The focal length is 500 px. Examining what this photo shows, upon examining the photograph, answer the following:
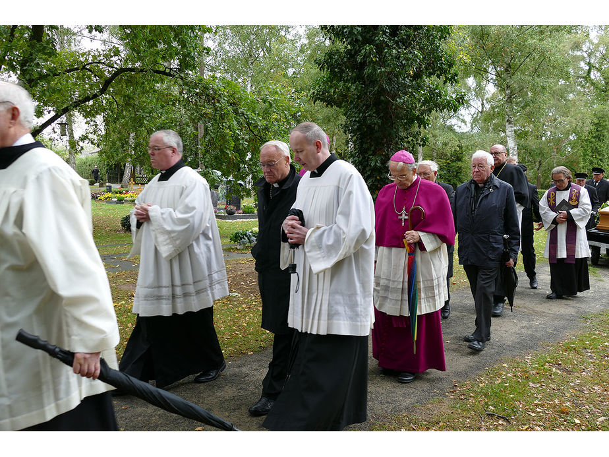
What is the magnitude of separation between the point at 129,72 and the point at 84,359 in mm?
12472

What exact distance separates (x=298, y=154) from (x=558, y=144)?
1633 inches

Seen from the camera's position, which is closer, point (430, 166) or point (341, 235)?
point (341, 235)

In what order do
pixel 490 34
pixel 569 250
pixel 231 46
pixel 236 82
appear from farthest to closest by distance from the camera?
pixel 231 46 → pixel 490 34 → pixel 236 82 → pixel 569 250

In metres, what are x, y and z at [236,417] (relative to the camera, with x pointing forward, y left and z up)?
(3.91, 0.53, -1.48)

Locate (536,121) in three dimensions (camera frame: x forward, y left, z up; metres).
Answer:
(27.94, -13.03, 6.04)

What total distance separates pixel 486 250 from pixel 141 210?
3806mm

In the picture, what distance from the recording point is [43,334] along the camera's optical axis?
84.3 inches

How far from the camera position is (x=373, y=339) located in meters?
5.06

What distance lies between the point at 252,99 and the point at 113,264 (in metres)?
5.09

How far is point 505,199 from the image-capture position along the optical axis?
231 inches

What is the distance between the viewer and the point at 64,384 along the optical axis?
2.16 metres

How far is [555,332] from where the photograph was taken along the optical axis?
6328 millimetres

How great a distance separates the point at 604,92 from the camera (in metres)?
34.7

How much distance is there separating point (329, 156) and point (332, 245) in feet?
2.30

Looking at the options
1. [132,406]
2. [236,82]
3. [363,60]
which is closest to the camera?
[132,406]

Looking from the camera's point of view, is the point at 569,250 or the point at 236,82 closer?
the point at 569,250

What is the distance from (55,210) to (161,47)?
36.5 ft

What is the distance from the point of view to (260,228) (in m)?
4.34

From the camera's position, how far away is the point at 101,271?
6.97ft

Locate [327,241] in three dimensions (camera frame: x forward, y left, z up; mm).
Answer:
(3348, -153, -84)

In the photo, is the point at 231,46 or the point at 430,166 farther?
the point at 231,46

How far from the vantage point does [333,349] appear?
3.41m
